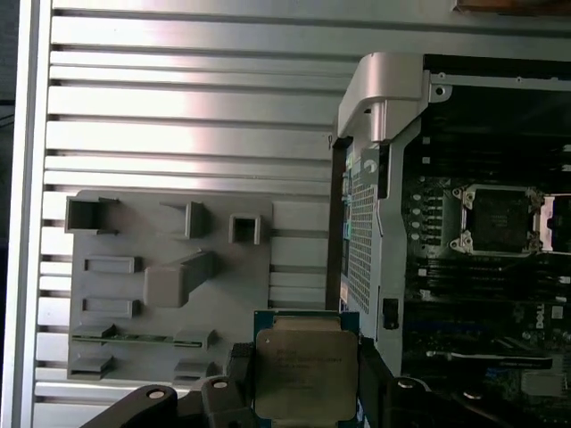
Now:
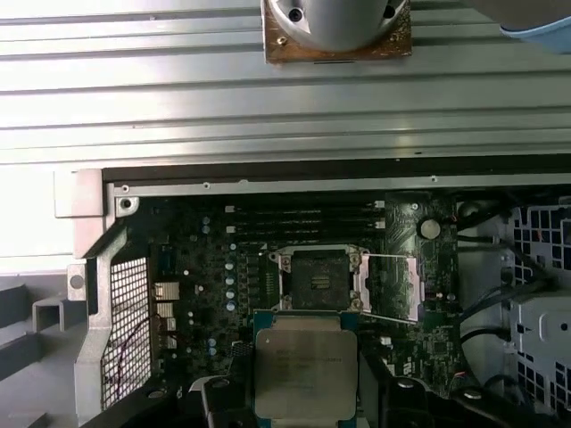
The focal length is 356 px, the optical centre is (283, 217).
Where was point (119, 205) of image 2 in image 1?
[434, 92]
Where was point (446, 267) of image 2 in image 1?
out of view
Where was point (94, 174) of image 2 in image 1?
[417, 58]
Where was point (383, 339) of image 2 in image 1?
[563, 277]
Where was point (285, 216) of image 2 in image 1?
[470, 154]
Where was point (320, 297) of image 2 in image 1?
[498, 235]
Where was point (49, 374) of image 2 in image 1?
[220, 293]
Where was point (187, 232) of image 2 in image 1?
hidden
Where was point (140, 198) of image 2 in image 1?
[453, 87]
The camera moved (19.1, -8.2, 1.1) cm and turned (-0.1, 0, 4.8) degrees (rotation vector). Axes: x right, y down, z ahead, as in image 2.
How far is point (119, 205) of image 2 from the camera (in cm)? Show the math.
In image 1: (434, 92)
Lens distortion: small
Without the rotation = (434, 92) rotated by (0.1, 0, -4.8) degrees = (423, 79)
Parallax in x = 423 - 119 = 304 px
Pixels from centre = 423 - 283 = 140 px
Depth = (focal length × move right - pixels from centre × move ahead) / parallax = (356 × 19.1 - 140 × 1.1) / 304 = (6799.6 - 154) / 304 = 6645.6 / 304 = 21.9 cm
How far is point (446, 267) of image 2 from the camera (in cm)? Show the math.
In image 1: out of view, so can't triangulate
Estimated depth ≈ 36.2 cm
